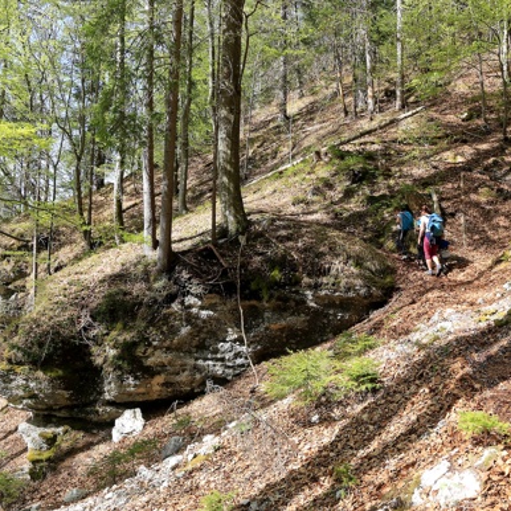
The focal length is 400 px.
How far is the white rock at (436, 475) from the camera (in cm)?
395.5
